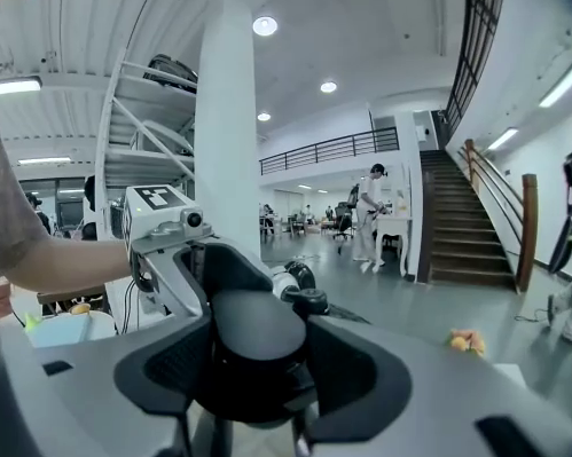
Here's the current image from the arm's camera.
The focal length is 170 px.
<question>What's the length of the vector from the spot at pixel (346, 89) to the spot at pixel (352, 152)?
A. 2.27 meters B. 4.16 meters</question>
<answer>A. 2.27 meters</answer>
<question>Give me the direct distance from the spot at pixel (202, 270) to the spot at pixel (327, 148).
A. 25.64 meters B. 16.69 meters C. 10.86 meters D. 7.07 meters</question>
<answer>D. 7.07 meters</answer>
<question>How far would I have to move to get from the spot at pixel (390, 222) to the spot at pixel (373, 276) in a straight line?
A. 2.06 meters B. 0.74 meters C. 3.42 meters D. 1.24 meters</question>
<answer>B. 0.74 meters</answer>
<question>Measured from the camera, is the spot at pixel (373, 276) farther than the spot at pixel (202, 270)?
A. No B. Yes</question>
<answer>B. Yes</answer>
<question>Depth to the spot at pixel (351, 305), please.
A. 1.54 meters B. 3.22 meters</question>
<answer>A. 1.54 meters</answer>
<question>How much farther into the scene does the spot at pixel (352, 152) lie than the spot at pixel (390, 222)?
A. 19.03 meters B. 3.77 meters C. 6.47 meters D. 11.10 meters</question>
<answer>B. 3.77 meters</answer>
